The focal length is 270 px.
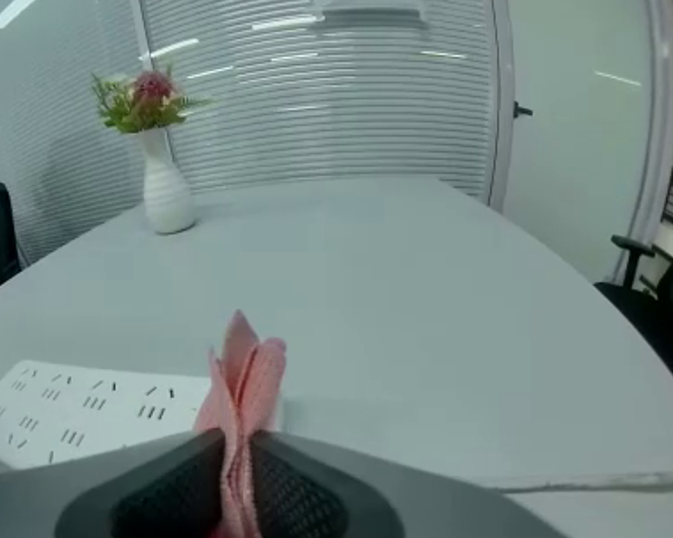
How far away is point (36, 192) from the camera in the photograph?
28.42 inches

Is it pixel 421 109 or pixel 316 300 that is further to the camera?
pixel 421 109

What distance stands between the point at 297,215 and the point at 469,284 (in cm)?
32.4

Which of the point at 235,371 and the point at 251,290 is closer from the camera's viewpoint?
the point at 235,371

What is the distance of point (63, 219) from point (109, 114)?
95.2cm

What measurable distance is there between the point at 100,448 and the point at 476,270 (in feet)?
1.253

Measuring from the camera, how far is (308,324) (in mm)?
230

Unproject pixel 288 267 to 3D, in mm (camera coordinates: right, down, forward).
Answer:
(-57, -3, 324)

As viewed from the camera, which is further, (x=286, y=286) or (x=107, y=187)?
(x=107, y=187)

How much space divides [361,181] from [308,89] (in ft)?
1.079

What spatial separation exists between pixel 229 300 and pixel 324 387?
141mm

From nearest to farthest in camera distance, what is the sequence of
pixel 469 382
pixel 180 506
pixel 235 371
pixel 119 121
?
pixel 180 506 < pixel 235 371 < pixel 469 382 < pixel 119 121

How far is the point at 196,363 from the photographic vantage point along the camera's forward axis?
179 mm

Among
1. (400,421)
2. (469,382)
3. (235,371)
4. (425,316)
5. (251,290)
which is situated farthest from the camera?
(251,290)

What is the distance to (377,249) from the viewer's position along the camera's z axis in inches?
14.55

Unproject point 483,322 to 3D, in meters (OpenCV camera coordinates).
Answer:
(0.134, 0.044, 0.242)

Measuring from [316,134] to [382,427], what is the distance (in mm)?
851

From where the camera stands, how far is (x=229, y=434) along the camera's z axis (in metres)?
0.084

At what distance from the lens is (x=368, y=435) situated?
5.66 inches

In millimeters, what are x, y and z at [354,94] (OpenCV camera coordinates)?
(81, -528, 792)

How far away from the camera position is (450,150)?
891mm

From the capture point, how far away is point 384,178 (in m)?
0.844

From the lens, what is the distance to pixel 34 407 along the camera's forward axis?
8.4cm
